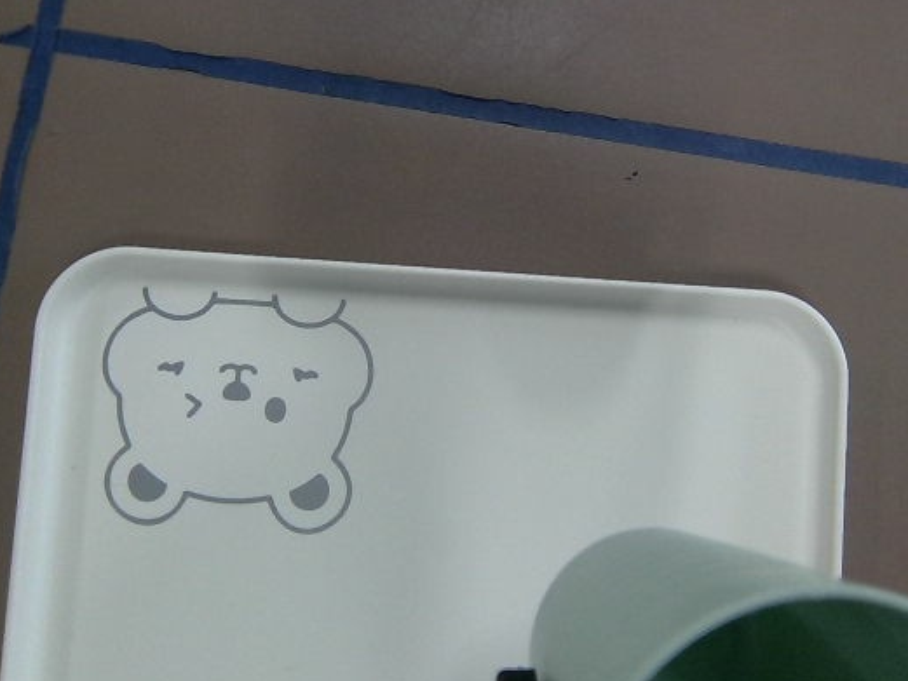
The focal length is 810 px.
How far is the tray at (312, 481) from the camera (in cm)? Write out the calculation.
Actual size ≈ 31.5 cm
Edge pixels: (22, 474), (840, 508)
Size in pixels = sqrt((840 - 22)^2 + (508 - 474)^2) = 819 px
Distance = focal length * actual size / size in pixels = 810 * 31.5 / 819 = 31.2 cm
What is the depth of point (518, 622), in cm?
31.1
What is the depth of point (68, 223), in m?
0.316
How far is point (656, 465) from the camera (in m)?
0.318
